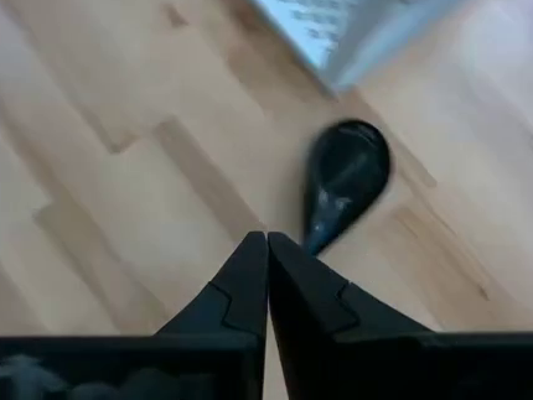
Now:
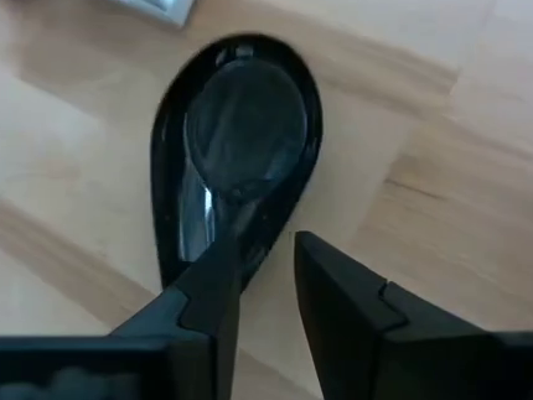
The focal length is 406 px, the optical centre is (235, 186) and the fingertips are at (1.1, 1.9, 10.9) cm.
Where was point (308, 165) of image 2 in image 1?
[373, 195]
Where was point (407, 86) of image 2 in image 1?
[418, 178]
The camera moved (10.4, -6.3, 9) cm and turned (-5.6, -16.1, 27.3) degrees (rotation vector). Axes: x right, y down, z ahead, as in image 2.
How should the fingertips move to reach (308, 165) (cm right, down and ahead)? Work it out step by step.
Match in image 1: (373, 195)
Lens distortion: small
With the camera's turn undone = (373, 195) rotated by (5.6, 16.1, -27.3) degrees = (492, 50)
Parallax in x = 492 - 308 = 184 px
Pixels from centre = 492 - 235 = 257 px
Depth = (focal length × move right - pixels from centre × move ahead) / parallax = (406 × 10.4 - 257 × 9) / 184 = (4222.4 - 2313) / 184 = 1909.4 / 184 = 10.4 cm
Right of the camera = (x - centre x) × depth / focal length = (308 - 235) × 10.4 / 406 = 1.9 cm
Down from the camera = (y - centre y) × depth / focal length = (165 - 186) × 10.4 / 406 = -0.5 cm
From the fingertips = (right, down, depth) - fingertips = (1.9, -0.5, 10.4) - (1.1, 1.9, 10.9) = (0.8, -2.4, -0.5) cm
If I closed now, would that point be between the fingertips? no
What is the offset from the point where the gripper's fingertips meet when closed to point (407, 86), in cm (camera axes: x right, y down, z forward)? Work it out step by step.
Match in image 1: (418, 178)
Lens distortion: small
With the camera's turn undone = (418, 178) rotated by (5.6, 16.1, -27.3) degrees = (539, 3)
Parallax in x = 539 - 407 = 132 px
Pixels from centre = 539 - 235 = 304 px
Depth = (focal length × move right - pixels from centre × move ahead) / parallax = (406 × 10.4 - 304 × 9) / 132 = (4222.4 - 2736) / 132 = 1486.4 / 132 = 11.3 cm
Right of the camera = (x - centre x) × depth / focal length = (407 - 235) × 11.3 / 406 = 4.8 cm
Down from the camera = (y - centre y) × depth / focal length = (86 - 186) × 11.3 / 406 = -2.8 cm
From the fingertips = (right, down, depth) - fingertips = (4.8, -2.8, 11.3) - (1.1, 1.9, 10.9) = (3.7, -4.7, 0.4) cm
If I closed now, would that point be between the fingertips? no
